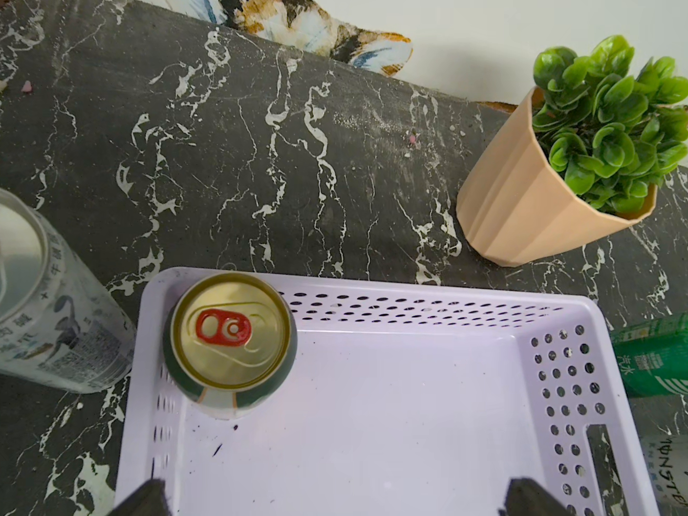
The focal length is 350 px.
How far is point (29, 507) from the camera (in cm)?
21.2
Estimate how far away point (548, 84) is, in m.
0.268
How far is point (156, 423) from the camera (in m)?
0.184
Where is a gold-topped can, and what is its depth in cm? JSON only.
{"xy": [230, 333], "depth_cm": 16.5}
